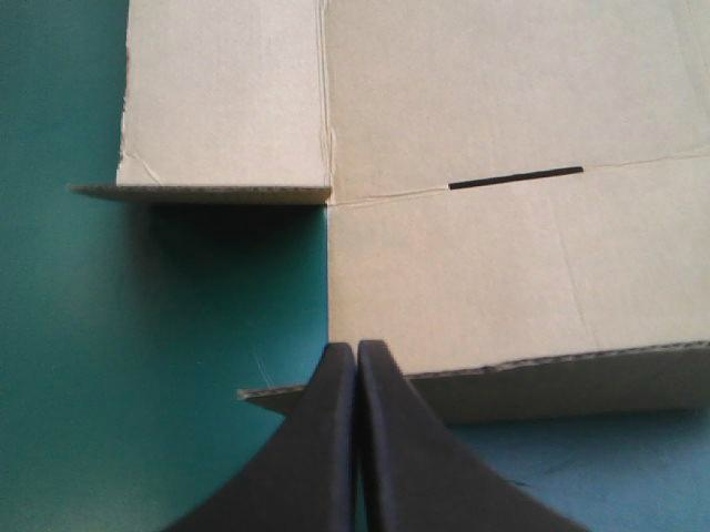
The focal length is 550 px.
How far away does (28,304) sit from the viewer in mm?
237

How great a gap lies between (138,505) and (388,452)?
0.540 feet

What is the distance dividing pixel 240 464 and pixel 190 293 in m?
0.075

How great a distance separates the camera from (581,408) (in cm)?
20.5

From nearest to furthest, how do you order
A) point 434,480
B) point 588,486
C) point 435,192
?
point 434,480 < point 588,486 < point 435,192

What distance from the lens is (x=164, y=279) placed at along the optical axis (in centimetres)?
24.2

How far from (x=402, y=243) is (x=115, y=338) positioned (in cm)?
13.0

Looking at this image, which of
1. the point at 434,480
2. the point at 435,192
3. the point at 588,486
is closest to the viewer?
the point at 434,480

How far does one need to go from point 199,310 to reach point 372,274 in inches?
3.02

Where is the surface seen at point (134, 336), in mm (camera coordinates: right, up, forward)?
(-90, -41, 230)

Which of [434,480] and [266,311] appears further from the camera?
[266,311]

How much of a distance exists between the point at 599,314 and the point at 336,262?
0.116 metres

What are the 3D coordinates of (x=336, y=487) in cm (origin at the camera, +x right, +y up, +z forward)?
(-0.2, -3.0, 6.7)

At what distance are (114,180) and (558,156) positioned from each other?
0.217 metres

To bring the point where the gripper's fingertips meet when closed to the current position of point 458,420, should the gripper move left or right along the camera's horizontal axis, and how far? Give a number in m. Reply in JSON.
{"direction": "right", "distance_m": 0.040}

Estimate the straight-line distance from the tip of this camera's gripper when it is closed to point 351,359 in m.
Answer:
0.017

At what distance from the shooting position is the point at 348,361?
10.4 centimetres

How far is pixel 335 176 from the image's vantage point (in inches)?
10.62

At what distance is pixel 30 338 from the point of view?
23.0 centimetres

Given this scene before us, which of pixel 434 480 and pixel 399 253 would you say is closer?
pixel 434 480

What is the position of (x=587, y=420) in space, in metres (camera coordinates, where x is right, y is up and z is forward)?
(0.092, -0.071, 0.215)

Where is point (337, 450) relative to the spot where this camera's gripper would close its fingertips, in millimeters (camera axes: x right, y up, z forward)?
(-3, 2, -44)

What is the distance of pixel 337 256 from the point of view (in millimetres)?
249

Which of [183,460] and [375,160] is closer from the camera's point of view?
[183,460]

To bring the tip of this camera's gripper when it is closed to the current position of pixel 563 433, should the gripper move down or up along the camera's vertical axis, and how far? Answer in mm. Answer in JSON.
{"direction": "down", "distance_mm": 44}

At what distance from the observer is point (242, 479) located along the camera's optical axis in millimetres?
70

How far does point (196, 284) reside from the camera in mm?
242
